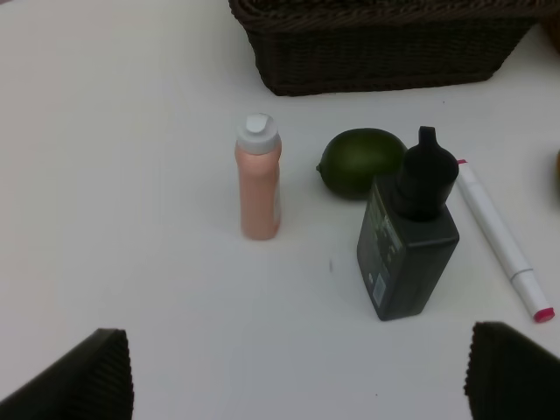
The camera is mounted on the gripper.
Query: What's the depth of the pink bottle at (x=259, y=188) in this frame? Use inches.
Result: 15.0 in
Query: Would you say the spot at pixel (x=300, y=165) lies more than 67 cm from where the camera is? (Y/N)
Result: N
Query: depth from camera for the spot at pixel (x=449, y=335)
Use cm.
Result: 38.9 cm
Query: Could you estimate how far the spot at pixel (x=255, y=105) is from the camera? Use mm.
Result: 536 mm
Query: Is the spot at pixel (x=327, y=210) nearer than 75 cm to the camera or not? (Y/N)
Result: Y
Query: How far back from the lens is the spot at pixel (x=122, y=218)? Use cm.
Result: 44.9 cm
